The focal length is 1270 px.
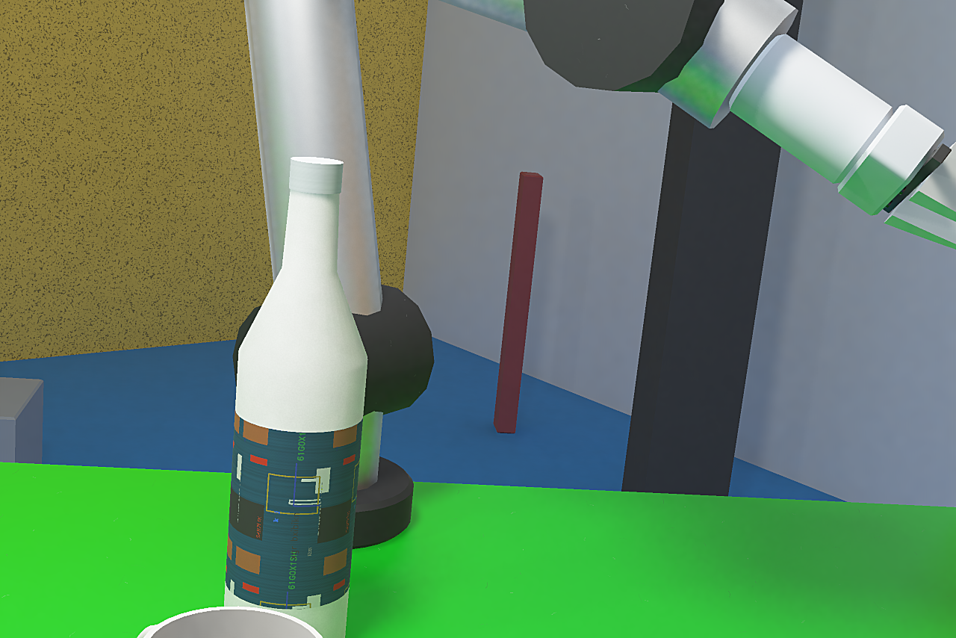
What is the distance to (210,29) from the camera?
3721 millimetres

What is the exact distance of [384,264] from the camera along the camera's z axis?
434.1 centimetres

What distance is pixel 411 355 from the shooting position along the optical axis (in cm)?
95.9

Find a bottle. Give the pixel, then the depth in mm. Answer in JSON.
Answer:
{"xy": [299, 423], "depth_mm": 721}

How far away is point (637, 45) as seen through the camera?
665mm

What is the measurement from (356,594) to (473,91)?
10.901 ft

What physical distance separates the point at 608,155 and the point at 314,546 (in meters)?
2.988

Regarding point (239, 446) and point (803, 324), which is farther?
point (803, 324)

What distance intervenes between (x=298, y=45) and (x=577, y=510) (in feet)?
1.450

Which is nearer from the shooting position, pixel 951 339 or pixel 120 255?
pixel 951 339

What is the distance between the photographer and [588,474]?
3112 mm

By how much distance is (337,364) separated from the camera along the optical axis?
0.722 meters

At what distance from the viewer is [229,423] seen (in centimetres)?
321.8

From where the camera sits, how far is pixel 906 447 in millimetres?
2972

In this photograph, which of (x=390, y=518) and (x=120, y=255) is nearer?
(x=390, y=518)

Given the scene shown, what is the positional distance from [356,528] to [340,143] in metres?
0.282

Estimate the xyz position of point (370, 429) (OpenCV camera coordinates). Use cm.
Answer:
(-8.1, 8.3, 95.2)

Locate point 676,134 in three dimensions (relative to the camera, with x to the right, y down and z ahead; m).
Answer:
(0.425, -0.395, 2.712)
